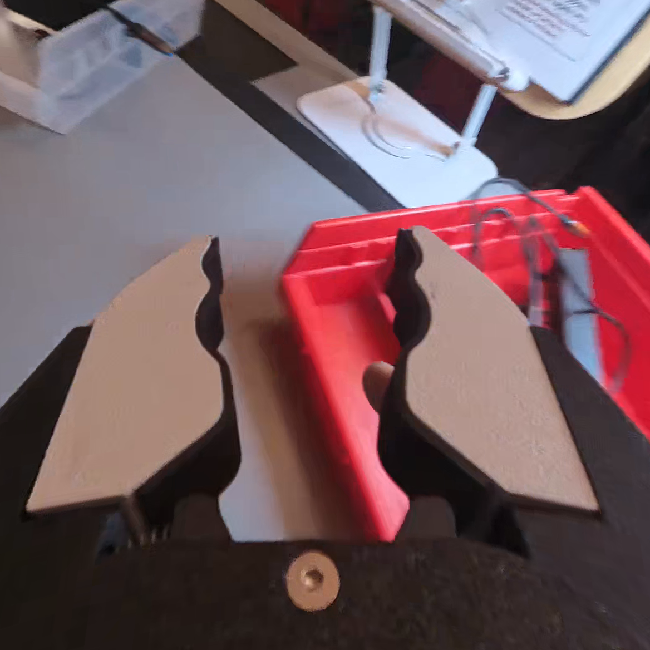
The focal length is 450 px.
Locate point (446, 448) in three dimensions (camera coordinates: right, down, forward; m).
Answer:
(0.018, 0.018, 0.071)

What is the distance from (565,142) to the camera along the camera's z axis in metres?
1.958

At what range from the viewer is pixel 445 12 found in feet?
1.220

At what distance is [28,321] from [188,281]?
292 mm

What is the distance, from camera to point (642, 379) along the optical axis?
1.312ft

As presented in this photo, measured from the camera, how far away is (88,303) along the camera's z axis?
344 mm

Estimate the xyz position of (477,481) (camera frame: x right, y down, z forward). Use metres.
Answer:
(0.021, 0.021, 0.068)

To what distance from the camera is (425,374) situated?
8.2cm

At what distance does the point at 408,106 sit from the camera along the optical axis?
570mm

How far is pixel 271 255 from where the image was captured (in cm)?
40.9

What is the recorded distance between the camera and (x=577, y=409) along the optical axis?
7.8 centimetres

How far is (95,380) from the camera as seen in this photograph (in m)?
0.080

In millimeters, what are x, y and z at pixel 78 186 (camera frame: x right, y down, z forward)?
(-228, -131, 391)
